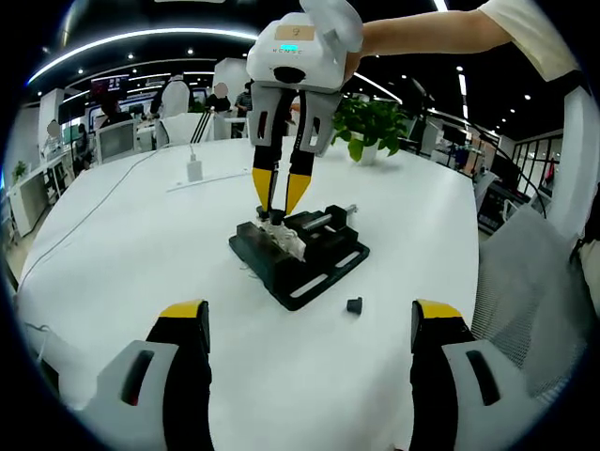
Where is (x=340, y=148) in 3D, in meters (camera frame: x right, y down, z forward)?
(0.224, -0.426, 1.034)

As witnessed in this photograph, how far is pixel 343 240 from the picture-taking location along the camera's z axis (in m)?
0.256

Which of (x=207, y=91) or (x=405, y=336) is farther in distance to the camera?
(x=207, y=91)

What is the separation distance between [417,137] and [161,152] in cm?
204.8

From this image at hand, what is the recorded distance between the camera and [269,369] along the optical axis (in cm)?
12.9

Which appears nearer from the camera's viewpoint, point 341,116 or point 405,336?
point 405,336

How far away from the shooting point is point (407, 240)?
0.317 metres

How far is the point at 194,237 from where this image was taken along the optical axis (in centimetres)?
26.2

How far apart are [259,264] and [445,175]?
1.285 meters

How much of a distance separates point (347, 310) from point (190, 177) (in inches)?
17.22

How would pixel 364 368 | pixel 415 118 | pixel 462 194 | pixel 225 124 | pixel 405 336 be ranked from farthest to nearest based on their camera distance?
pixel 415 118, pixel 225 124, pixel 462 194, pixel 405 336, pixel 364 368

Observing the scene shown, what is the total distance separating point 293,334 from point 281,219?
11.6cm

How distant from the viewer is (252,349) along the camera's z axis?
0.142 meters

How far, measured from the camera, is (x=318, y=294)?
204mm

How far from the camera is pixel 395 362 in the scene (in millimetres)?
135

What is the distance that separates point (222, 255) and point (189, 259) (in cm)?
4.5

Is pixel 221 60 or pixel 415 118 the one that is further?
pixel 221 60

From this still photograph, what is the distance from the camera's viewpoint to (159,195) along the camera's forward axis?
358 mm

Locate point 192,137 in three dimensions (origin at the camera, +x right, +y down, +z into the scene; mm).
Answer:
(-590, -472, 896)

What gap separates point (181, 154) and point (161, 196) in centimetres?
44.5

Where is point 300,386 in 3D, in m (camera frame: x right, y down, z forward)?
(-0.001, 0.127, 0.118)

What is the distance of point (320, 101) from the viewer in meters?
0.152

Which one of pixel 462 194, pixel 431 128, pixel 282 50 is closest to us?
pixel 282 50
